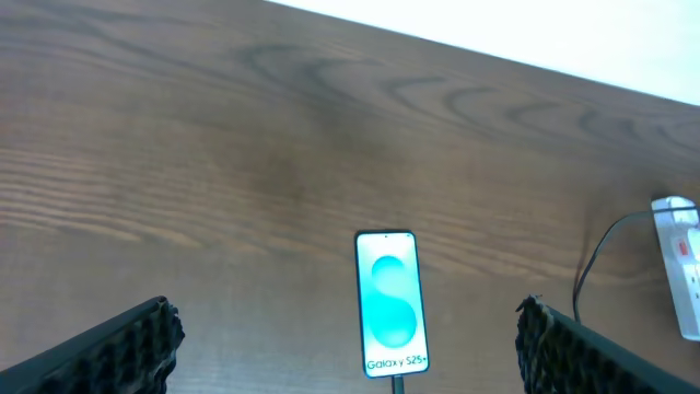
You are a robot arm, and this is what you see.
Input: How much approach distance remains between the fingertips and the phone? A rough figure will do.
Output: 25 centimetres
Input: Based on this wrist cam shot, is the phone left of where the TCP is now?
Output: no
